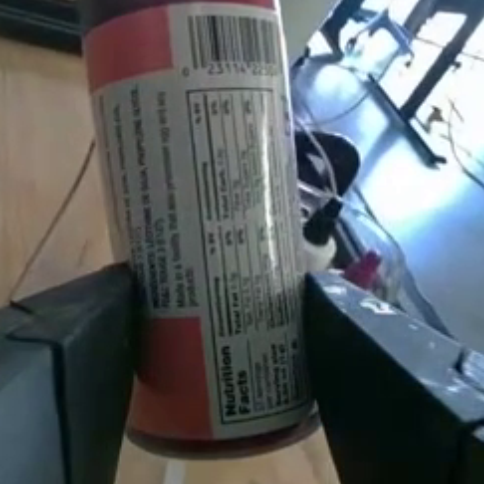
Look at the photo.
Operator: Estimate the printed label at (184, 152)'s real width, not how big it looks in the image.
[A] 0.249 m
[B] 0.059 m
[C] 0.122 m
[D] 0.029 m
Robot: D
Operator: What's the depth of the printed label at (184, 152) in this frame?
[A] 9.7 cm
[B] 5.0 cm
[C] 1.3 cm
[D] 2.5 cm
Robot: A
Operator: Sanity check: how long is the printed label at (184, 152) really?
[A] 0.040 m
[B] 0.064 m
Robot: B
